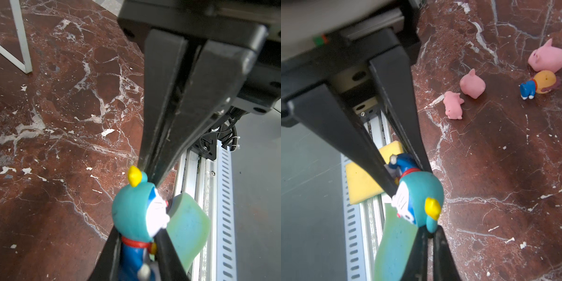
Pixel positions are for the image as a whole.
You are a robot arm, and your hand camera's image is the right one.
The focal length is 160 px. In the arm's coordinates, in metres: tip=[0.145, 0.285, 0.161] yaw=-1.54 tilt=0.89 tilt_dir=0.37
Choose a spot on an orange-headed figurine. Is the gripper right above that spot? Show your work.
Orange-headed figurine: pixel (538, 84)
Spot straight below the gripper: (467, 215)
Offset right in the picture ≈ 0.117 m
Offset up in the picture ≈ 0.161 m
Picture right, in the arm's axes = (cos(yaw), sin(yaw)) = (cos(-1.54), sin(-1.54)) = (0.031, -1.000)
Picture up, in the arm's axes = (-sin(yaw), cos(yaw)) = (1.000, 0.031)
Move = offset right · picture right + offset up · picture up = 0.117 · (0.031, -1.000) + 0.161 · (1.000, 0.031) = (0.165, -0.112) m
Goal = tip + move = (0.145, 0.285) + (0.165, -0.112) = (0.310, 0.173) m
Distance to move = √(0.165² + (-0.112)²) = 0.199 m
Lined up (within 0.02 m)? 0.199 ≥ 0.02, so no
